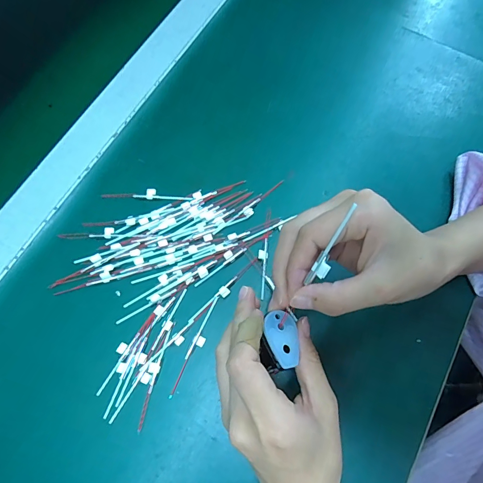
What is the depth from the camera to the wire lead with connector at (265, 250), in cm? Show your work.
Edges: (268, 211), (261, 301)
Physical size parallel to the image plane ≈ 8.6 cm
Size in pixels = √((268 − 261)² + (301 − 211)²) = 90 px
Focal length ≈ 350 px
Distance = focal length × physical size / size in pixels = 350 × 8.6 / 90 = 33.4 cm
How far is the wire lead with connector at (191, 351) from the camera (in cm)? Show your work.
Edges: (216, 297), (169, 397)
Physical size parallel to the image plane ≈ 9.8 cm
Size in pixels = √((216 − 169)² + (397 − 297)²) = 110 px
Distance = focal length × physical size / size in pixels = 350 × 9.8 / 110 = 31.2 cm
